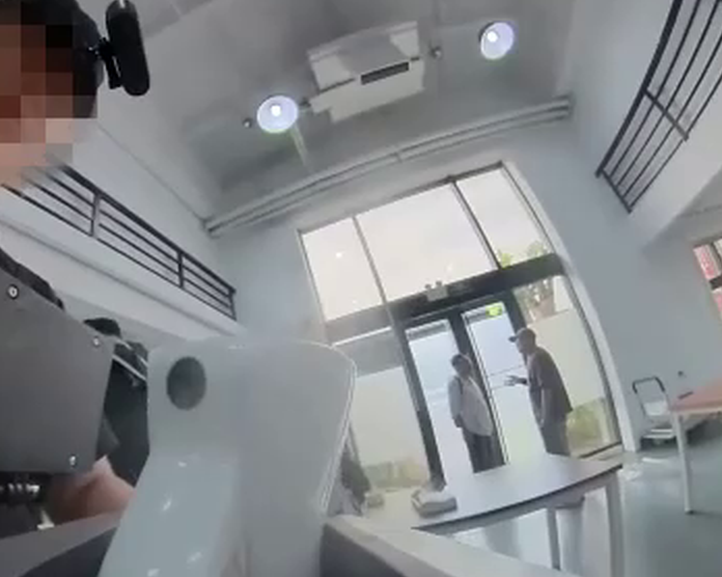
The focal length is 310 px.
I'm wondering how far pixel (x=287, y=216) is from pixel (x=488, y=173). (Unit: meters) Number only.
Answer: 4.41
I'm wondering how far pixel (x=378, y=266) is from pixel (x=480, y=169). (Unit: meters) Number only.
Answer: 3.12
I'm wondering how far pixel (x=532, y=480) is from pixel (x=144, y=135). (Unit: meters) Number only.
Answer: 6.60
